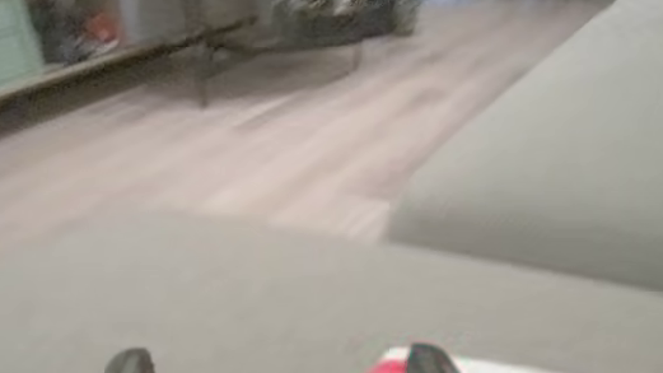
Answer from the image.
- What distance is the point at (368, 364) from the camera at in meters? A rough figure will do.
- 0.3 metres
- Between the point at (378, 40) and the point at (325, 326), which is at greater depth?
- the point at (378, 40)
- Range to the point at (456, 8) in meters? A rough figure will do.
- 3.7 metres
- Tell me the distance from the viewpoint to the point at (514, 38). Answer in meters. A rough figure will do.
- 2.9 metres
- What's the distance from my viewpoint to the point at (79, 50) in meters? A rough figure will do.
- 2.6 metres
- How far into the scene is the point at (270, 5), counting from the camera in meters? A rough figure will do.
- 3.7 metres
